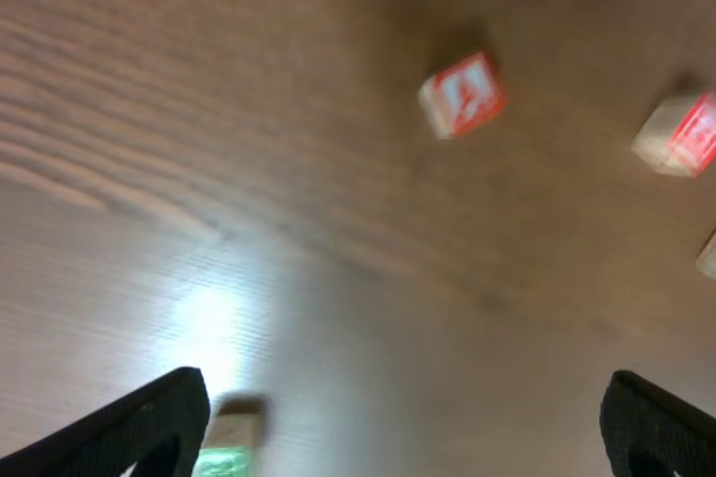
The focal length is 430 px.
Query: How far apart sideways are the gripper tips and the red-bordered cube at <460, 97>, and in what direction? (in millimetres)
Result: right by 30
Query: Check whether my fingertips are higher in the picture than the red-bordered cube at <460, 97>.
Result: no
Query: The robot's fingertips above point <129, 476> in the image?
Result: yes
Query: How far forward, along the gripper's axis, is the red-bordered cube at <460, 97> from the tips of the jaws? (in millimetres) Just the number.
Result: 155
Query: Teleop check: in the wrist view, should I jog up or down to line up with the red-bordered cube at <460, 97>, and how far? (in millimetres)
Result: up by 41
